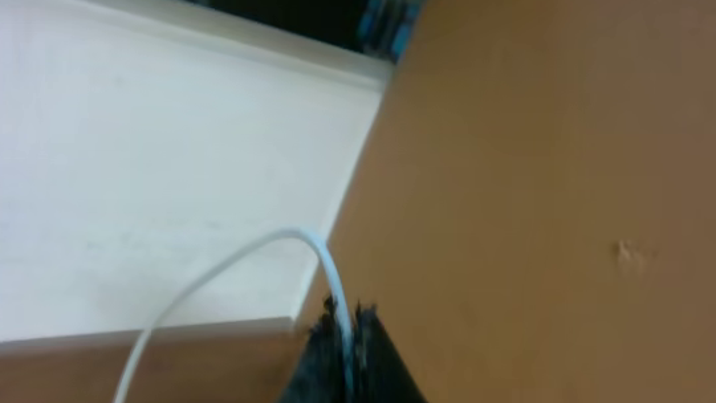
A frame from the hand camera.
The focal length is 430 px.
Q1. I'd like the distance from the camera to the spot at pixel 389,196. [cm] A rough figure will do.
A1. around 47 cm

Q2. Could you check which is nearer to the camera, the spot at pixel 166,330 or the spot at pixel 585,157?
A2. the spot at pixel 585,157

Q3. Does the gap between the lens and the spot at pixel 304,240 exceed 30 cm? Return a boolean.
A3. true

Q4. Tell me the distance between the spot at pixel 166,330 and the spot at pixel 389,196. [cm] A rough figure will do.
A4. around 32 cm

Q5. Tell me the distance from the camera to the spot at pixel 94,108. [cm] A rough figure will do.
A5. around 36 cm

Q6. Quick one: depth of the spot at pixel 450,48? [cm] A rough figure will do.
A6. around 41 cm

